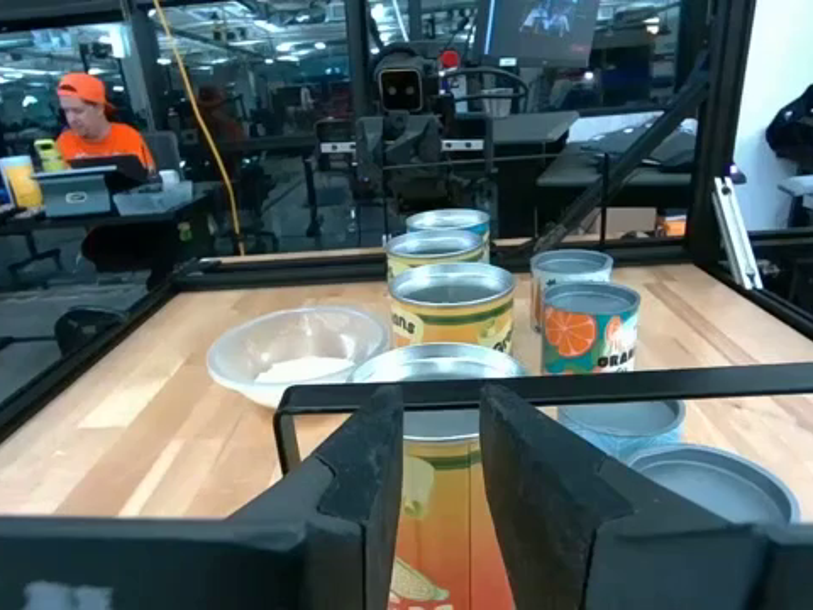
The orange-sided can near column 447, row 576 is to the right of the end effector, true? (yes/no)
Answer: yes
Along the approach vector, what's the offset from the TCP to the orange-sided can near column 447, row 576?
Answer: Looking down the gripper's axis, the fingertips are behind the orange-sided can near column 447, row 576 by 46 millimeters.
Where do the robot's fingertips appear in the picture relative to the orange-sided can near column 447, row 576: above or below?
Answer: The robot's fingertips appear above the orange-sided can near column 447, row 576 in the picture.
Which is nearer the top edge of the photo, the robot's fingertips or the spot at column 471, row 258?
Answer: The spot at column 471, row 258 is nearer the top of the photo than the robot's fingertips.
